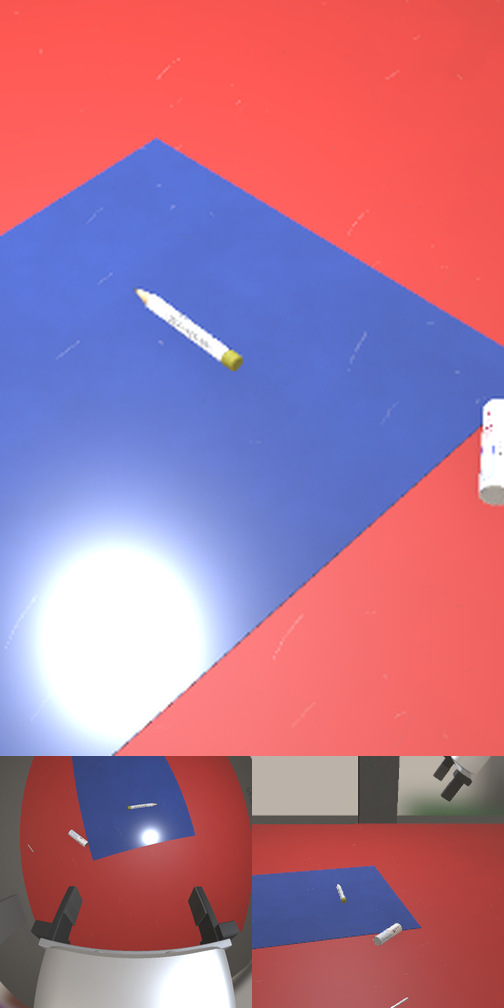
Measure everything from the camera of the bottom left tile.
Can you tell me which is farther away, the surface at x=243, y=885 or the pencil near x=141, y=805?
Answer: surface at x=243, y=885
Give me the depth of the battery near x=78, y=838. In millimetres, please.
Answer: 318
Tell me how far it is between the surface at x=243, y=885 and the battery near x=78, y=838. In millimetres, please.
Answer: 762
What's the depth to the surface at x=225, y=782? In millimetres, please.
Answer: 325
